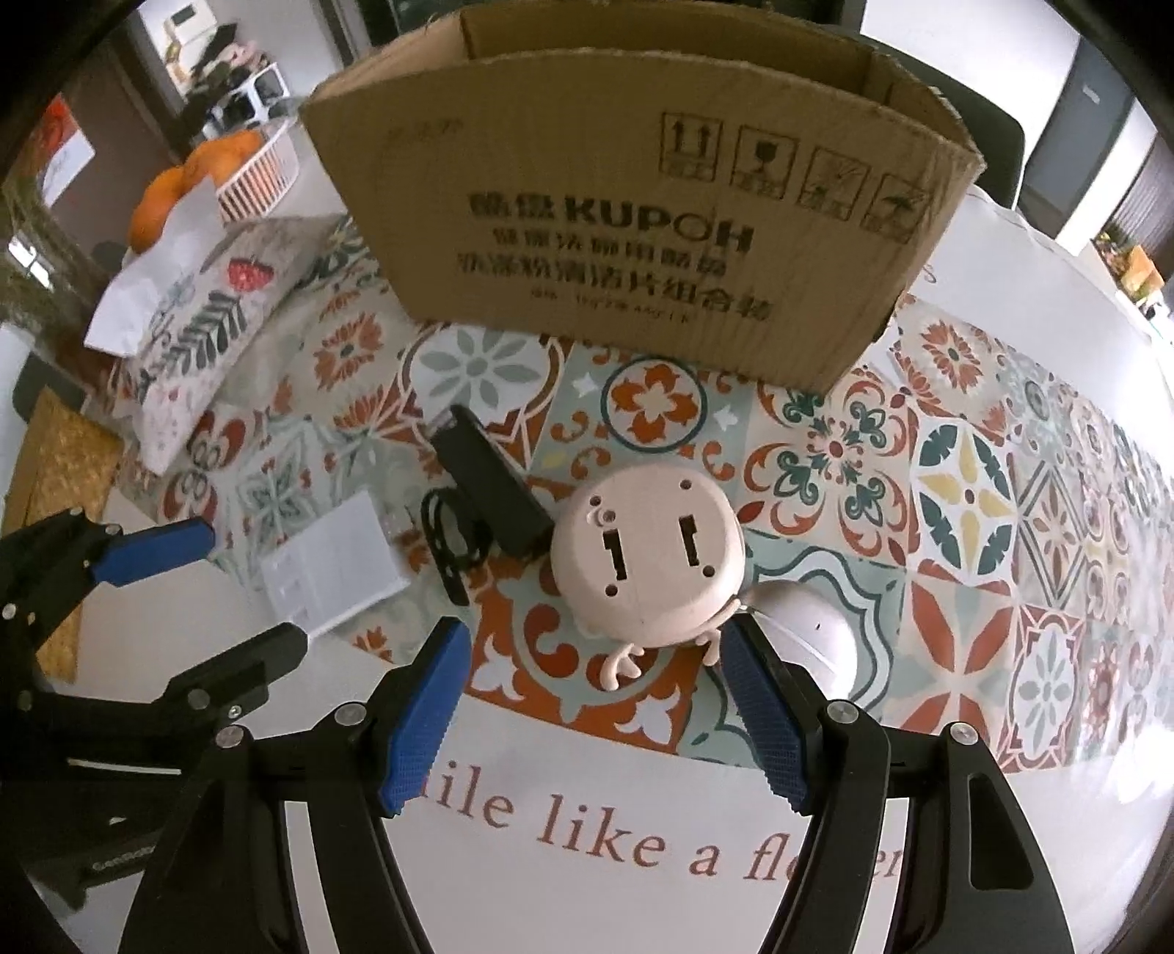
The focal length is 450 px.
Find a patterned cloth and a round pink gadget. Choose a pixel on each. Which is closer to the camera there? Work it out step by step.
Patterned cloth: at (943, 574), depth: about 17.3 cm
Round pink gadget: at (646, 548), depth: about 15.2 cm
Compare the depths: 15.2 < 17.3
Answer: round pink gadget
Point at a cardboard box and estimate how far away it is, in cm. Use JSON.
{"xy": [723, 187], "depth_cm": 10.9}
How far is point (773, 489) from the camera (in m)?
0.191
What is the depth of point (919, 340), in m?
0.214
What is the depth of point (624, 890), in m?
0.143
